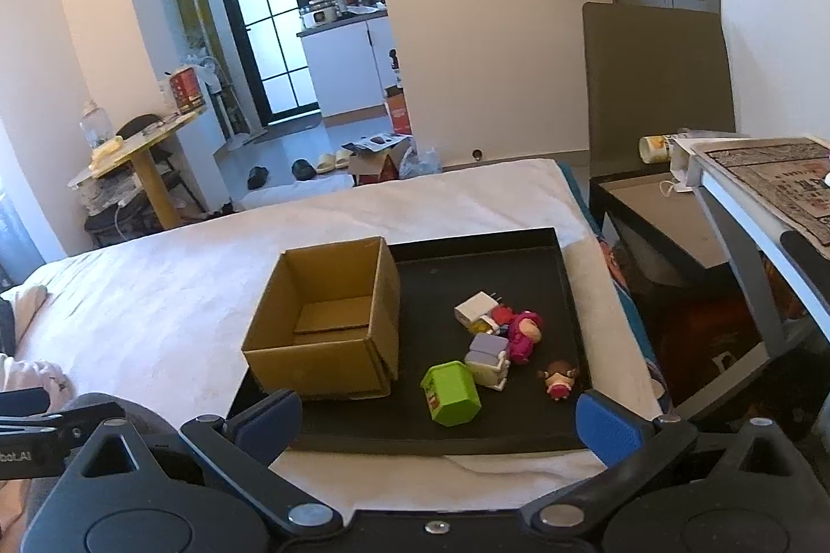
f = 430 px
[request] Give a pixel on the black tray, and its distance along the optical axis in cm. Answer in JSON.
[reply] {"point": [541, 244], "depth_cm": 62.9}
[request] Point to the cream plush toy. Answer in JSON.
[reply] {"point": null}
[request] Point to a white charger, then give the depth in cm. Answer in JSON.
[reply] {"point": [476, 307], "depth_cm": 53.5}
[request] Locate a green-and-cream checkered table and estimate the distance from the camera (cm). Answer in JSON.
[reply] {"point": null, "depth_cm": null}
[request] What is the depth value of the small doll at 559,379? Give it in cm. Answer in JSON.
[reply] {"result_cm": 42.4}
